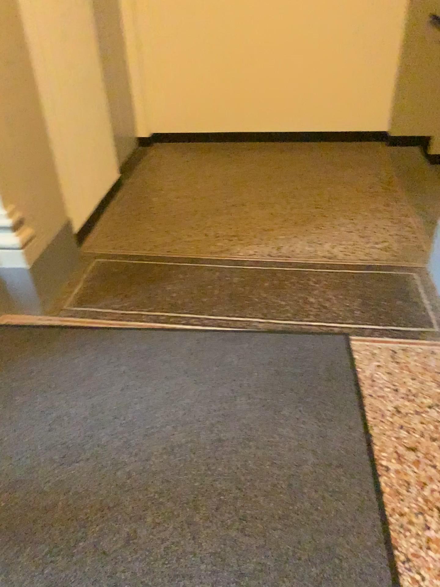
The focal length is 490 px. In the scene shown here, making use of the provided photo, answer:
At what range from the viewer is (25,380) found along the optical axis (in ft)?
6.75

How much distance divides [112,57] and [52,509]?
11.7 feet

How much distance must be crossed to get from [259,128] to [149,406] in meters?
3.30

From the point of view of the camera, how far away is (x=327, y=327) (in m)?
2.28

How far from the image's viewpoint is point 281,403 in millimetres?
1897

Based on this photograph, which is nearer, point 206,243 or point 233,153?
point 206,243

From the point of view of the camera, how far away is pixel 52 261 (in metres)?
2.58

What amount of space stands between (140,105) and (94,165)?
1335 mm

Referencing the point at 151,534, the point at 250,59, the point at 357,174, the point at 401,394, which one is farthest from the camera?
the point at 250,59

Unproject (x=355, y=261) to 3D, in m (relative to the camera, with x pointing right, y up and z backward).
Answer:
(0.78, 0.15, -2.78)

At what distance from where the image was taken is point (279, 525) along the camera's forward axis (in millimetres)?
1487

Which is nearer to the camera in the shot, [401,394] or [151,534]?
[151,534]

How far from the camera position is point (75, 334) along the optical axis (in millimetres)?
2316

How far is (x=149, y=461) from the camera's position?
1696mm

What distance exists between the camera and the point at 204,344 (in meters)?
2.21

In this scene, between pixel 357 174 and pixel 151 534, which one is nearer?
pixel 151 534

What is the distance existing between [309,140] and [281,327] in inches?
110

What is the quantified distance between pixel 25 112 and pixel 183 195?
58.6 inches

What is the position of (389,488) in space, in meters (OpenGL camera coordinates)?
(0.55, -0.65, -1.58)

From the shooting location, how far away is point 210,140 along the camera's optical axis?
183 inches

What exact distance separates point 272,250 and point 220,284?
1.56 ft

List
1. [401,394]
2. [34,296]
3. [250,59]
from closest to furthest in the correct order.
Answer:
[401,394]
[34,296]
[250,59]

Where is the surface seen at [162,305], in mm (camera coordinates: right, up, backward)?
(-287, -91, -2484)
